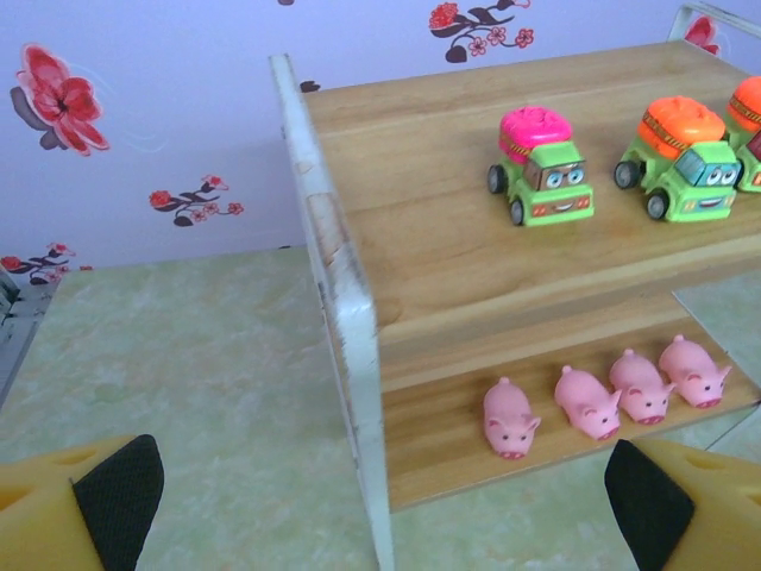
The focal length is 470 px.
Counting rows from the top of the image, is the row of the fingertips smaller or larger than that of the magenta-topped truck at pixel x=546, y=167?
larger
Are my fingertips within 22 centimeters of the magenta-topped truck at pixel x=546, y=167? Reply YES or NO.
YES
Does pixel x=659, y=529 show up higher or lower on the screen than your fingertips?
lower
